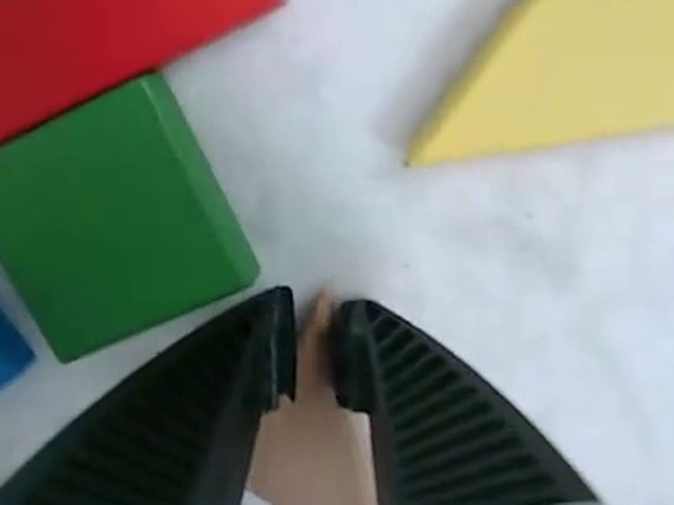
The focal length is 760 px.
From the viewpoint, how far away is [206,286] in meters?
0.12

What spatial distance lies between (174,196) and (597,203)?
0.216 feet

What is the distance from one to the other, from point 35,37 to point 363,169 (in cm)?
5.4

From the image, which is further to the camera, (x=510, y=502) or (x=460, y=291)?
(x=460, y=291)

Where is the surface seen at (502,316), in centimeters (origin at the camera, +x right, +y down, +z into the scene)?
(2.7, 1.1, 12.8)

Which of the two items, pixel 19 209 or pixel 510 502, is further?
pixel 19 209

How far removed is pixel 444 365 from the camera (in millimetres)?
107

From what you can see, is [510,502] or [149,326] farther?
[149,326]

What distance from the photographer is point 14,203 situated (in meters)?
0.12

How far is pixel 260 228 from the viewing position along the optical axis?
126 millimetres

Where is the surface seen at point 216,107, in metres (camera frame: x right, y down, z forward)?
(-0.019, -0.023, 0.119)

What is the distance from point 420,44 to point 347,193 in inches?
1.03

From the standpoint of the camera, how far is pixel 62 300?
0.12 metres

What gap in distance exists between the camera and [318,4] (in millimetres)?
112

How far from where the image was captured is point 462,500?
8.5 centimetres

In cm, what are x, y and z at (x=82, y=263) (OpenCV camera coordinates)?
(-4.0, 0.2, 12.0)

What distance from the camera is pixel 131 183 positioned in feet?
0.38

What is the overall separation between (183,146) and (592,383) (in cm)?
7.8

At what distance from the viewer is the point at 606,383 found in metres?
0.13

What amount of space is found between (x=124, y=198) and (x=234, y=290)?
0.88 inches
